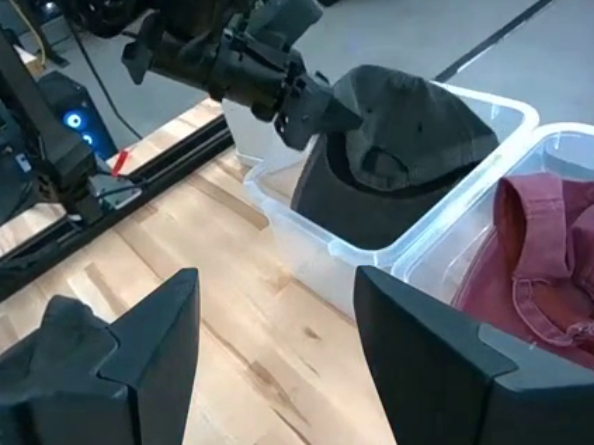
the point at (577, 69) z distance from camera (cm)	224.4
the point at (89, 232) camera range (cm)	66.9
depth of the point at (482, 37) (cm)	265.9
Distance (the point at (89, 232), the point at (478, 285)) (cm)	54.1
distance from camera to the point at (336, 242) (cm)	38.3
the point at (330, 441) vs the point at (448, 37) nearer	point at (330, 441)
